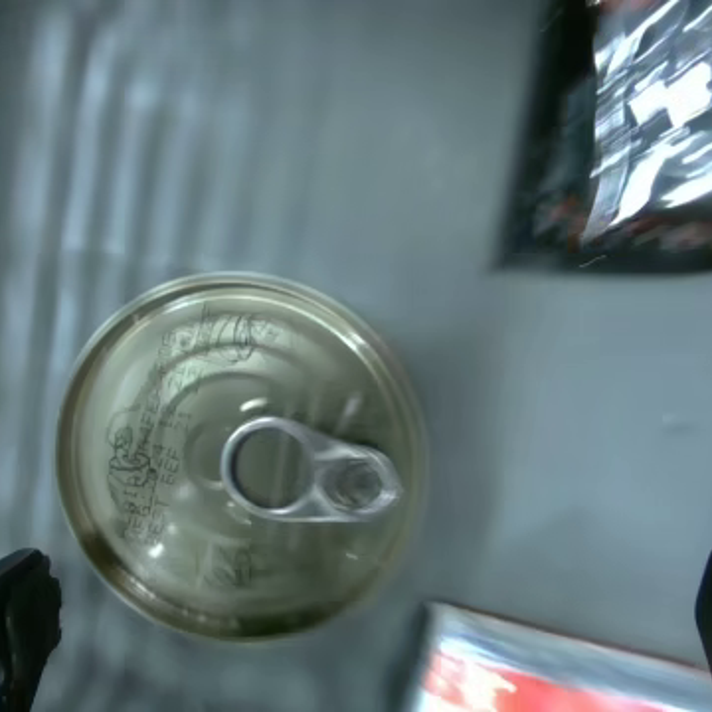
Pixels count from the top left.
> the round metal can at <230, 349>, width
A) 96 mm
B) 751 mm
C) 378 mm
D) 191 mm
A)
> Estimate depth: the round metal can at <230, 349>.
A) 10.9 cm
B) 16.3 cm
B)
